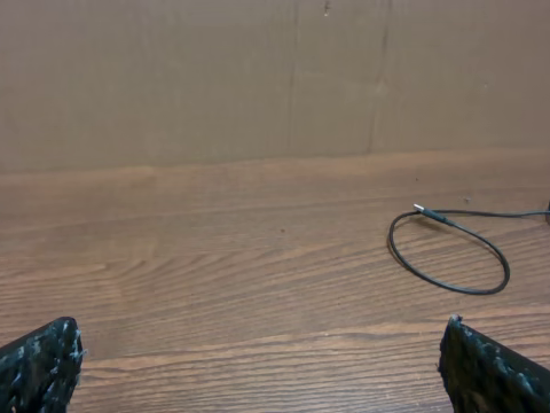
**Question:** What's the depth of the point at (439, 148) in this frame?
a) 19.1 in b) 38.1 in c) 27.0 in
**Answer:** c

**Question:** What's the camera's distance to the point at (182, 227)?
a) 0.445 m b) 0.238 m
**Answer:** a

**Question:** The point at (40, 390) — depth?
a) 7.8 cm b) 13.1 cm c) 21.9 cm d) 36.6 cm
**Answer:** a

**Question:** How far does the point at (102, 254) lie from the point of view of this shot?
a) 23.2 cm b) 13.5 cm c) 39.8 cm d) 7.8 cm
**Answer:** c

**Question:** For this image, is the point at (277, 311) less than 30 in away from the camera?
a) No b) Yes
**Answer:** b

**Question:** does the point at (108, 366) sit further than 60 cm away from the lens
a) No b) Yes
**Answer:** a

